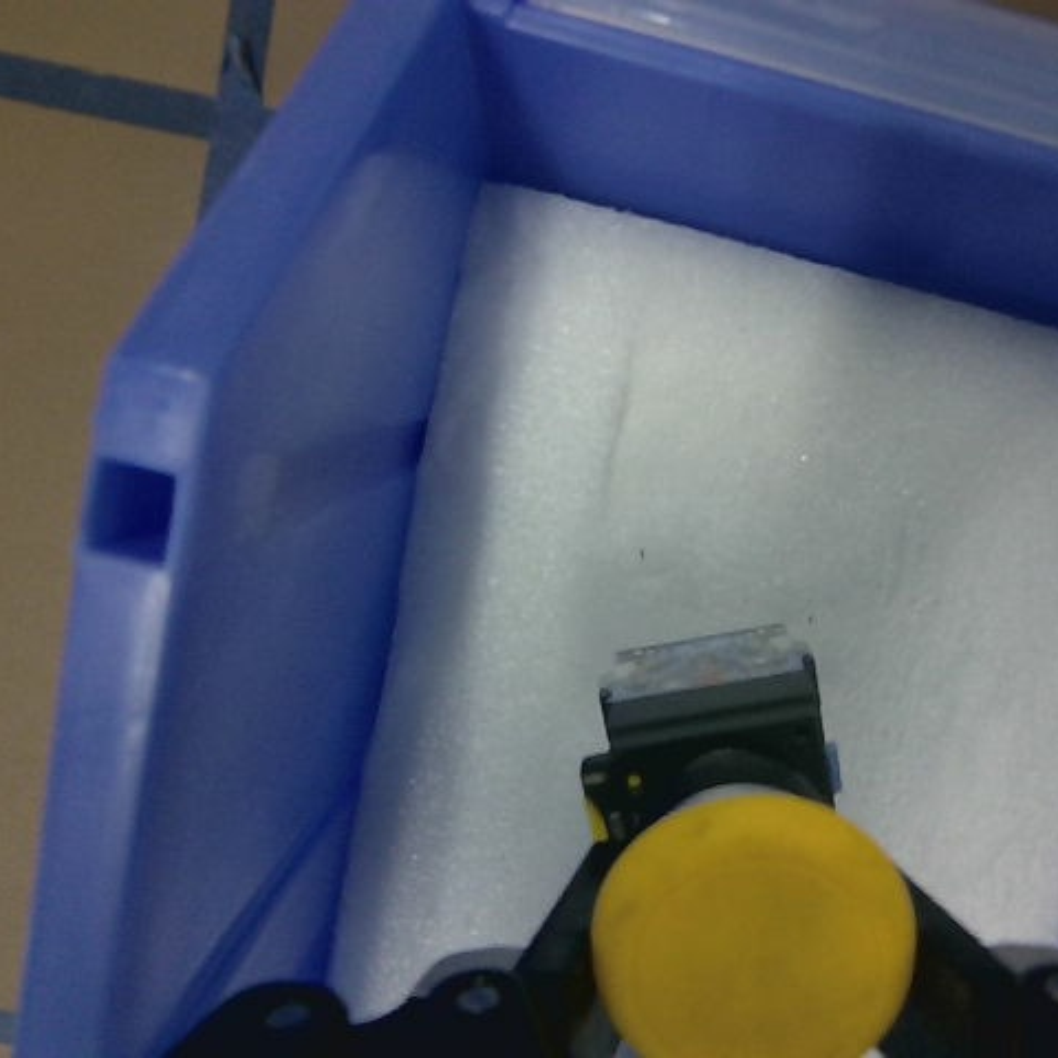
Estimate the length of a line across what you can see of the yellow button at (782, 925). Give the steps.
Actual size ≈ 3.7 cm
Edges: (594, 925), (915, 925)
Apparent size = 915 − 594 = 321 px
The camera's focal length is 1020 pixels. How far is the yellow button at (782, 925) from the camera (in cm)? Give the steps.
Distance from the camera = focal length × actual size ÷ apparent size = 1020 × 3.7 ÷ 321 = 11.8 cm
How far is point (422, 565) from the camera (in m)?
0.220
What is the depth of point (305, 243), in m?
0.128
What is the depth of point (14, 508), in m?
0.246
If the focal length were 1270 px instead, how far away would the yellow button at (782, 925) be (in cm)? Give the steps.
Distance from the camera = focal length × actual size ÷ apparent size = 1270 × 3.7 ÷ 321 = 14.6 cm
